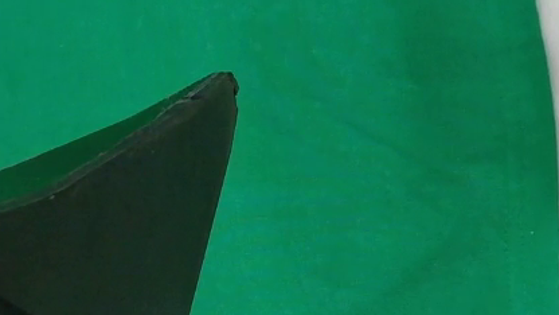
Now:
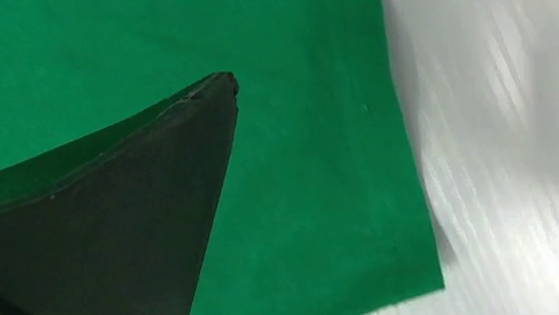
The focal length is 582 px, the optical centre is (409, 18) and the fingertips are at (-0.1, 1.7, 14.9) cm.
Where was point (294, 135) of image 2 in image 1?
[456, 237]
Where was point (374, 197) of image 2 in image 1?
[518, 312]
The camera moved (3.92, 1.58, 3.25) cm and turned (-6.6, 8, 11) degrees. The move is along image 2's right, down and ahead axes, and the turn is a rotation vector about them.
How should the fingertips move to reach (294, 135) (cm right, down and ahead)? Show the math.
Same point in image 1: (456, 237)
Lens distortion: small
Without the rotation = (456, 237) rotated by (6.6, -8, -11) degrees = (408, 158)
Shift in x = 408 - 294 = 114 px
Pixels from centre = 408 - 409 = -1 px
Depth = (focal length × move right - pixels from centre × move ahead) / shift = (582 × 3.92 - (-1) × 3.25) / 114 = (2281.44 - (-3.25)) / 114 = 2284.69 / 114 = 20.0 cm
Right of the camera = (x - centre x) × depth / focal length = (294 - 409) × 20.0 / 582 = -4.0 cm
Down from the camera = (y - centre y) × depth / focal length = (135 - 18) × 20.0 / 582 = 4.0 cm
Offset = (right, down, depth) - fingertips = (-4.0, 4.0, 20.0) - (-0.1, 1.7, 14.9) = (-3.9, 2.3, 5.1) cm
Between the fingers? no
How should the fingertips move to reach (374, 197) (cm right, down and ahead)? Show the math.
Same point in image 1: (518, 312)
Lens distortion: small
Without the rotation = (518, 312) rotated by (6.6, -8, -11) degrees = (477, 211)
Shift in x = 477 - 374 = 103 px
Pixels from centre = 477 - 409 = 68 px
Depth = (focal length × move right - pixels from centre × move ahead) / shift = (582 × 3.92 - 68 × 3.25) / 103 = (2281.44 - 221) / 103 = 2060.44 / 103 = 20.0 cm
Right of the camera = (x - centre x) × depth / focal length = (374 - 409) × 20.0 / 582 = -1.2 cm
Down from the camera = (y - centre y) × depth / focal length = (197 - 18) × 20.0 / 582 = 6.2 cm
Offset = (right, down, depth) - fingertips = (-1.2, 6.2, 20.0) - (-0.1, 1.7, 14.9) = (-1.1, 4.5, 5.1) cm
Between the fingers? no
